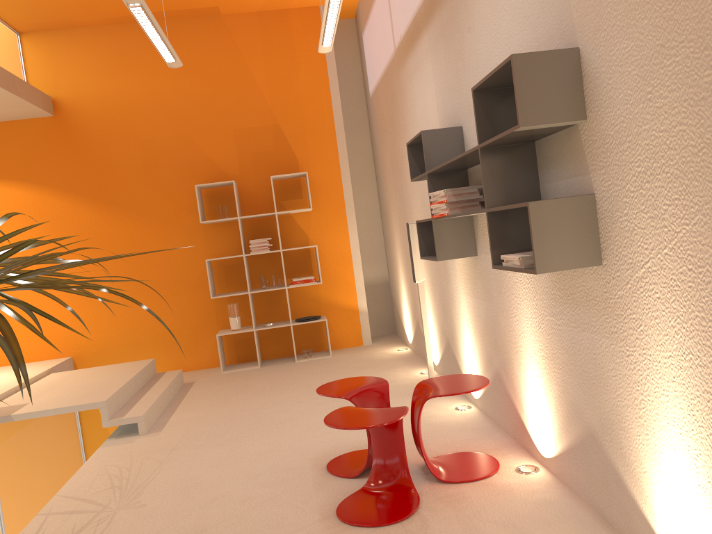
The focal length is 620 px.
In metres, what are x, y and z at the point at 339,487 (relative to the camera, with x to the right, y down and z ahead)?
(-0.08, 1.14, 3.18)

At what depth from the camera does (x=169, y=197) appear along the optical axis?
6780mm

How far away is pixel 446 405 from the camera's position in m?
4.35

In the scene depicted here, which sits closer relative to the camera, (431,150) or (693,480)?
(693,480)

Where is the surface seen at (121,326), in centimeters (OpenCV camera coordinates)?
(-258, 65, 678)

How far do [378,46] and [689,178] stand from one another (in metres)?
4.82

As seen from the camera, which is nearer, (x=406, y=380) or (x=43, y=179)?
(x=406, y=380)

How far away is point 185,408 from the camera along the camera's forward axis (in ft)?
17.2

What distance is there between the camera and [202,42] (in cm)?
675

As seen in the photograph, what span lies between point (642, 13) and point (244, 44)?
5659mm

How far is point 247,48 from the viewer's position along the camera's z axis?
6.80 m

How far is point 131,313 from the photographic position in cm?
678

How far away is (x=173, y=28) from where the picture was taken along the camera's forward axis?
22.0 ft

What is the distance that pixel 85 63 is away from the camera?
6628 mm

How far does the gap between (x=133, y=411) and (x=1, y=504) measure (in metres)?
1.36

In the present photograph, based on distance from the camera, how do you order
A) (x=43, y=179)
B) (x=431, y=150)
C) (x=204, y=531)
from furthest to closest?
1. (x=43, y=179)
2. (x=431, y=150)
3. (x=204, y=531)

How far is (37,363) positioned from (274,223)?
2930 mm

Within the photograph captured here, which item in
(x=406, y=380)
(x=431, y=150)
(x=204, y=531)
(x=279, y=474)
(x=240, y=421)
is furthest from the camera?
(x=406, y=380)

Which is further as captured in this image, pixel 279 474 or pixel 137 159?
pixel 137 159

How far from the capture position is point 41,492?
5.66 meters

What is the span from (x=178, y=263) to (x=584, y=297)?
17.2ft

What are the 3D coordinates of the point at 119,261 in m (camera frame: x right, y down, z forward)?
(-2.59, -0.06, 6.75)

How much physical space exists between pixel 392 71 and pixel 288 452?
137 inches
